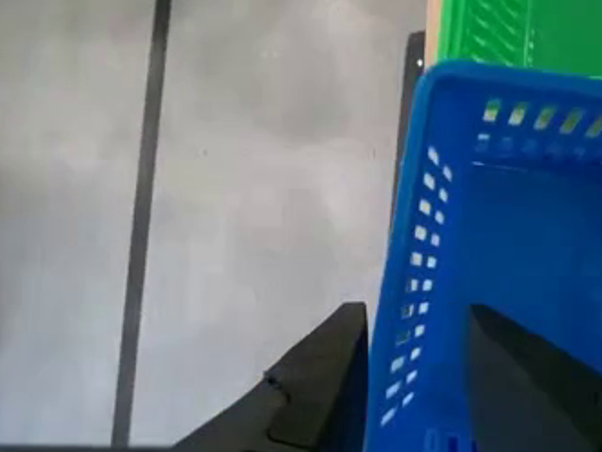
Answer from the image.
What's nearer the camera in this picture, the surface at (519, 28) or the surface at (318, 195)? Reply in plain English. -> The closer one is the surface at (519, 28).
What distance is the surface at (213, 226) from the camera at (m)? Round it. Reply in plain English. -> Maybe 1.7 metres.
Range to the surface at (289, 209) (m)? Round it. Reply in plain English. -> Roughly 1.6 metres from the viewpoint.
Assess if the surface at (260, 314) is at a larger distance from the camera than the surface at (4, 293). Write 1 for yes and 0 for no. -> 0
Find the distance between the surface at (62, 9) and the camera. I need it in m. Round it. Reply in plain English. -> Its depth is about 2.2 metres.
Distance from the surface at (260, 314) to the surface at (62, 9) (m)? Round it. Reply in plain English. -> Close to 1.4 metres.
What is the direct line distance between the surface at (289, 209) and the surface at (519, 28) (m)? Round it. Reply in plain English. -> roughly 1.3 metres
